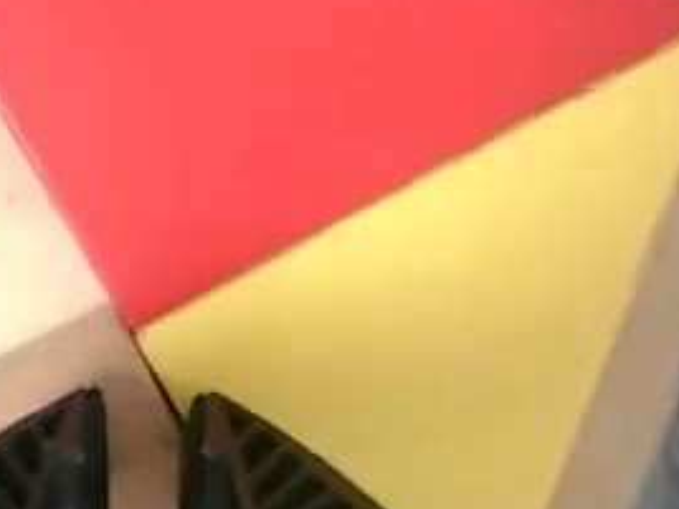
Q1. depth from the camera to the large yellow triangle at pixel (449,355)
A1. 12.0 cm

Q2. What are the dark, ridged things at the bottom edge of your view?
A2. They are the fingers of my gripper.

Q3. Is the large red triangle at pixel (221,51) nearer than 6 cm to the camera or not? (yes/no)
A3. No

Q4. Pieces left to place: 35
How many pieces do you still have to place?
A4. 35 pieces

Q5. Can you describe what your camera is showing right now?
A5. I'm looking closely at flat, brightly coloured pieces, a red one beside a yellow one, with pale and tan areas around them. The dark tips of my gripper show along the bottom edge.

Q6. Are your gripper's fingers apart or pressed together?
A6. They are apart, with a gap between their tips.

